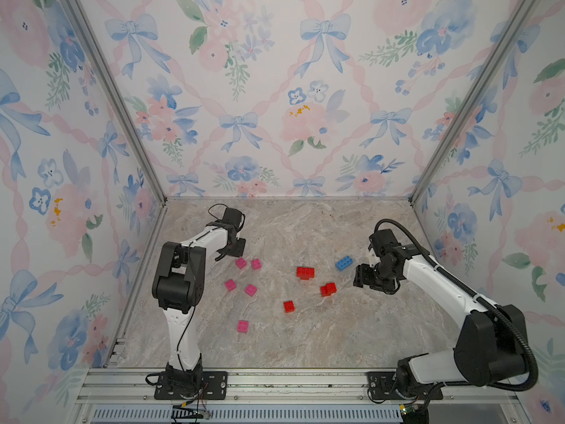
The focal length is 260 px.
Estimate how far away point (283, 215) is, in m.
1.172
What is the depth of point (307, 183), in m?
1.210
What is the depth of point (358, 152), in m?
1.077
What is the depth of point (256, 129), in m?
1.003
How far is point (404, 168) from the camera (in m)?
1.139
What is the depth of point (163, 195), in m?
1.244
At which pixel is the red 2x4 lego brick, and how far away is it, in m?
(303, 273), 0.951 m
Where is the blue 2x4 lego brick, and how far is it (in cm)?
(344, 263), 99.3 cm
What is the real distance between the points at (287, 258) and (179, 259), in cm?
51.5
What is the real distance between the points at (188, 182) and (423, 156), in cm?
101.8
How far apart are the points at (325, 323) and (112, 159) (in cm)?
90.7
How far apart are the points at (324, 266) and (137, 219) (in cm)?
76.9
